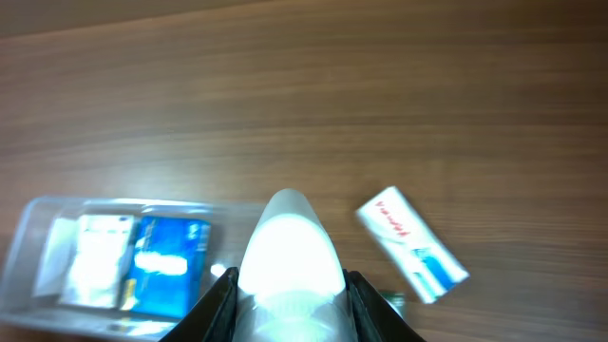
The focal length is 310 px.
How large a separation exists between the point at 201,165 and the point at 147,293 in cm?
17.0

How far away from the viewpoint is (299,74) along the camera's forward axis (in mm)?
450

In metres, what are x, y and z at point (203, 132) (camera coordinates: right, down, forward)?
(-0.141, -0.054, 0.445)

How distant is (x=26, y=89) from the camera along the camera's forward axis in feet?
1.735

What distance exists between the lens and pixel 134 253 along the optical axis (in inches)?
14.45

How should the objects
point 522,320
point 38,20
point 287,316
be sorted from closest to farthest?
point 287,316, point 522,320, point 38,20

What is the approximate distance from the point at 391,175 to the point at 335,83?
6.04 inches

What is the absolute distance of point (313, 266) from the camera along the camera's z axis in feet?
0.277

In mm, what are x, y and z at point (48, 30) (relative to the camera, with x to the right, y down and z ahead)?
(-467, -258, 565)

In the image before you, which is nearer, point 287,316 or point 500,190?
point 287,316

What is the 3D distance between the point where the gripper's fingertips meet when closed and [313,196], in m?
0.295

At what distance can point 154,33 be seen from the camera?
20.55 inches

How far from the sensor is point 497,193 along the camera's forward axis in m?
0.355

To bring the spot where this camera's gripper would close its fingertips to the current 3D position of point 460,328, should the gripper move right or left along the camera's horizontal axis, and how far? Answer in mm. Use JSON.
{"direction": "right", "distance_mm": 168}

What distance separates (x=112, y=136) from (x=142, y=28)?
204mm

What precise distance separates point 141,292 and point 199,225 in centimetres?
9.9

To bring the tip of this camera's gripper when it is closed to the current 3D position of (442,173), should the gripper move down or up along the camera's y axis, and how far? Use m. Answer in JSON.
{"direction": "up", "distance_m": 0.031}

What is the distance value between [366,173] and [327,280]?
315 mm

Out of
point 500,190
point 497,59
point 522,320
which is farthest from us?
point 497,59

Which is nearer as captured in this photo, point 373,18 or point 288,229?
point 288,229

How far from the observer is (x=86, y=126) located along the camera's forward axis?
48.1cm

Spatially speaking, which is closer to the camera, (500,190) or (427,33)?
(500,190)

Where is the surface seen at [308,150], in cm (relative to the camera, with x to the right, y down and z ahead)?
(1.0, -2.6, 41.0)

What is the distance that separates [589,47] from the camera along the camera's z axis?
39.4 centimetres

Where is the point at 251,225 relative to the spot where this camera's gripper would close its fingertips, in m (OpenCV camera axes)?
(-0.063, 0.035, 0.295)

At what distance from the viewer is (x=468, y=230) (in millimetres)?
348

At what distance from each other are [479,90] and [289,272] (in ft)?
1.362
